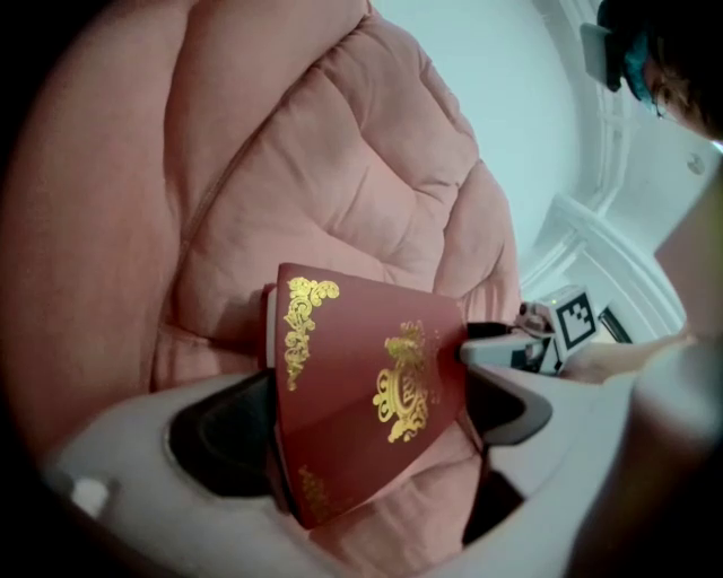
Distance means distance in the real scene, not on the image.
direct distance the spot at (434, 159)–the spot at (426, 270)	19.1 centimetres
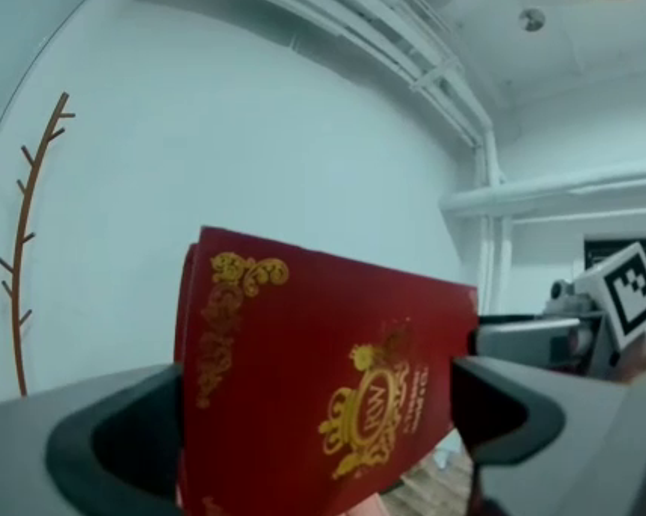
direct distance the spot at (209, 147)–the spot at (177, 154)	15.2 centimetres
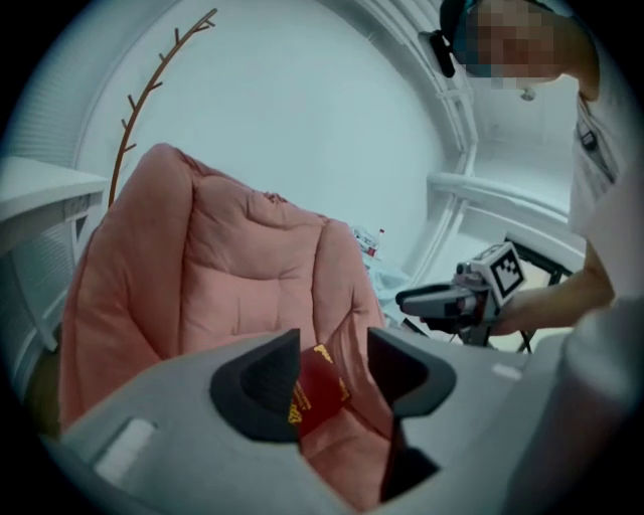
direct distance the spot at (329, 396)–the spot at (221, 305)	31.9 centimetres
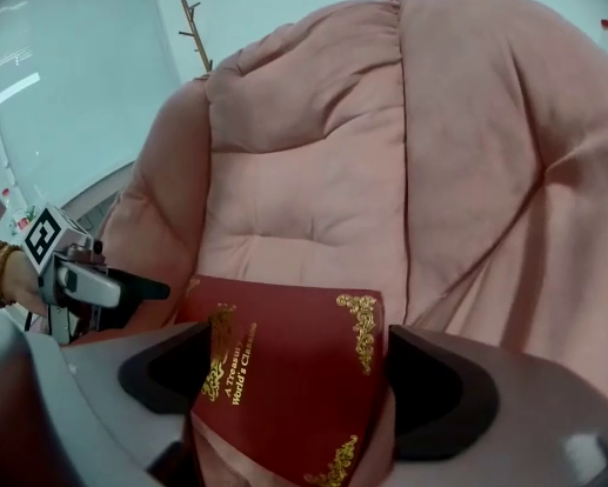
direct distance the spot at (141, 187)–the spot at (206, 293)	24.9 centimetres
